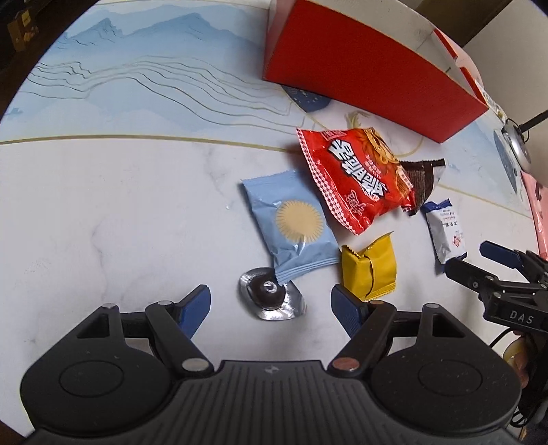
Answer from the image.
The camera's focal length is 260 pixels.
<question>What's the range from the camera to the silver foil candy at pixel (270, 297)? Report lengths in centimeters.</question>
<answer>17.3 cm</answer>
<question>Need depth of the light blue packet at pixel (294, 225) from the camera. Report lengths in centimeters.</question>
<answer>18.3 cm</answer>
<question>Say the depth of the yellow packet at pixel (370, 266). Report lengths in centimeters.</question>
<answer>18.7 cm</answer>
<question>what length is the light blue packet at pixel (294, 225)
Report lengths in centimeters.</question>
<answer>8.2 cm</answer>
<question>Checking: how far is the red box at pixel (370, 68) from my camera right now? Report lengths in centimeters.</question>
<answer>20.7 cm</answer>
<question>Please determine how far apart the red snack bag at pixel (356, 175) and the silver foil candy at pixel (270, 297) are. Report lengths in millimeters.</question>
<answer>120 mm</answer>
